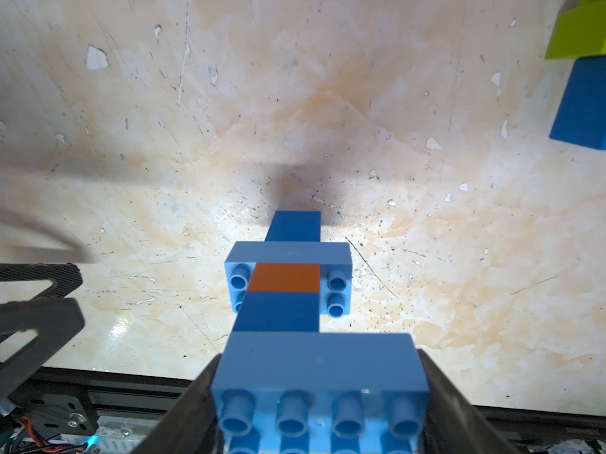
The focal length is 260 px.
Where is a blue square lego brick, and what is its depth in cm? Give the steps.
Position in the image: (323, 385)
Edges: (212, 391), (428, 394)
Size in pixels = sqrt((428 - 212)**2 + (394 - 391)**2) = 216 px
Actual size ~ 6.2 cm
Depth = focal length * actual size / size in pixels = 260 * 6.2 / 216 = 7.5 cm
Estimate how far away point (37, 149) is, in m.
0.165
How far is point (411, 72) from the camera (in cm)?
14.1
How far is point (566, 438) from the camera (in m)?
0.256
